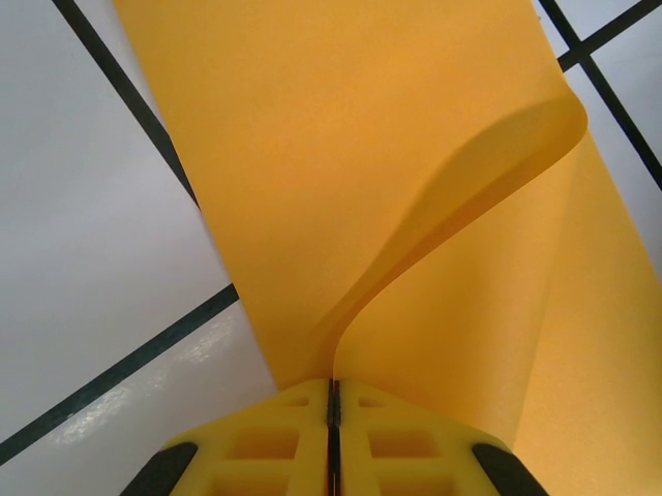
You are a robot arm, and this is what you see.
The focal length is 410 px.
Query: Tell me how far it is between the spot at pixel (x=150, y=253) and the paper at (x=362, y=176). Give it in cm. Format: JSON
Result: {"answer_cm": 5.2}
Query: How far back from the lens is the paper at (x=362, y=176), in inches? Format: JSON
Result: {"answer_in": 3.8}
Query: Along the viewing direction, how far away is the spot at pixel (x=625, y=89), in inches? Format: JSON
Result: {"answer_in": 4.2}
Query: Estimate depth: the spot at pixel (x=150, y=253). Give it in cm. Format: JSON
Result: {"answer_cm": 9.2}
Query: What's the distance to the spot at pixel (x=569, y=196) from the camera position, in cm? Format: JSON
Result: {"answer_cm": 10.2}
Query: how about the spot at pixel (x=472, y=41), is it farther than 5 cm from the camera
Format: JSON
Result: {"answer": true}
